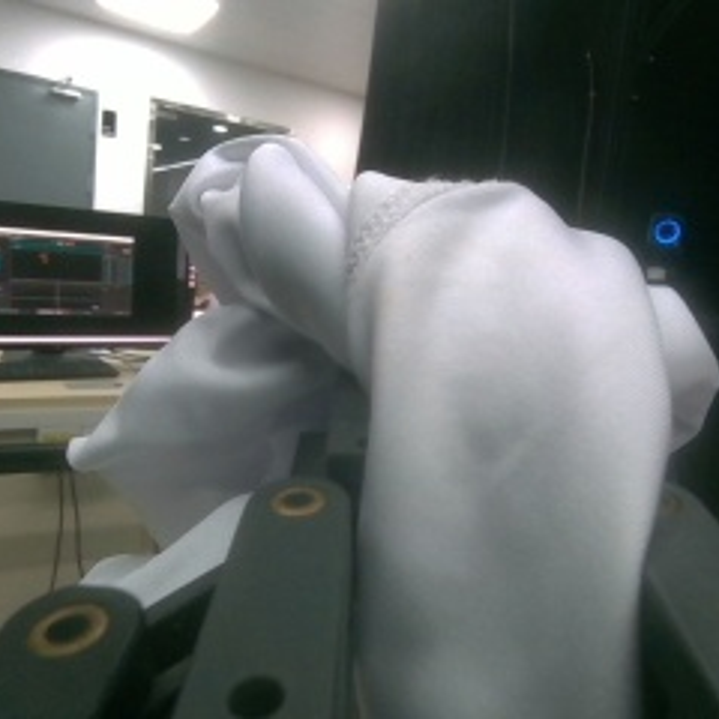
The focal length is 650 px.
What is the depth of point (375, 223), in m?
0.090
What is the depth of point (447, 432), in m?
0.071
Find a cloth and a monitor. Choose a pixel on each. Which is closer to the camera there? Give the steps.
Cloth: at (423, 289), depth ≈ 7.8 cm
Monitor: at (40, 277), depth ≈ 156.7 cm
Comparison: 7.8 < 156.7
Answer: cloth
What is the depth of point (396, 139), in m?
1.958
